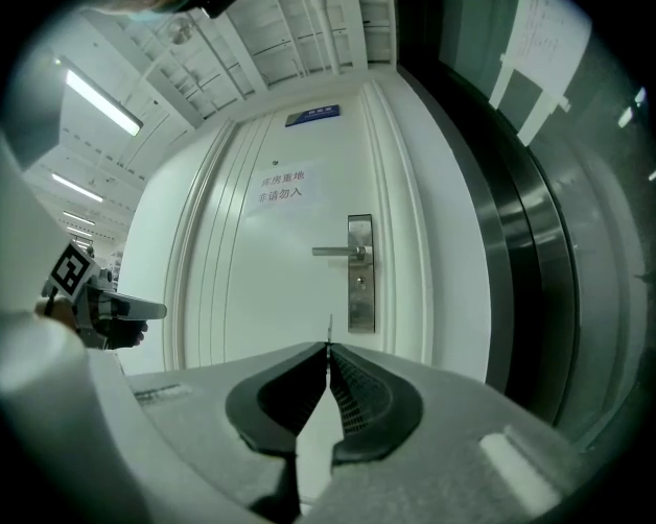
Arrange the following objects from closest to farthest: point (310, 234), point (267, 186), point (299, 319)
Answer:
point (299, 319), point (310, 234), point (267, 186)

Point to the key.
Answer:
(329, 329)

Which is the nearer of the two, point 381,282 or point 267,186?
point 381,282

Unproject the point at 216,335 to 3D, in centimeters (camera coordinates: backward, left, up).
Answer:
(-46.9, 40.2, -26.6)

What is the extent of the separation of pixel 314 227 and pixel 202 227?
0.575 metres

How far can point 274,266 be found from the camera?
0.471 meters

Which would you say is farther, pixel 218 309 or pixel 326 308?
pixel 218 309

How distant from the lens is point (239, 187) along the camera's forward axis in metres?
0.605

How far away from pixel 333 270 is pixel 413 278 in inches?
7.89

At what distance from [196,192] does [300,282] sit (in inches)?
30.31

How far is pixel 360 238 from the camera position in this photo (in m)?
0.419

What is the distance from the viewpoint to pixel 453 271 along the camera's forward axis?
1.028 feet

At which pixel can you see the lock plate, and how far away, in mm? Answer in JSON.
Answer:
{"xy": [361, 272], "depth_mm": 394}

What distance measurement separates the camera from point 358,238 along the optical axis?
16.55 inches

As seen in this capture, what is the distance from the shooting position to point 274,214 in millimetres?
517

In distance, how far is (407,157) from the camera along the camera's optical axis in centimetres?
39.3

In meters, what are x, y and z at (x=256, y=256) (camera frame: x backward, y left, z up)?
(-0.497, 0.238, 0.019)

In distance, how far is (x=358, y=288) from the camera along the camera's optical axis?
1.267 ft

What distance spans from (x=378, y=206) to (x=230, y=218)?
563mm
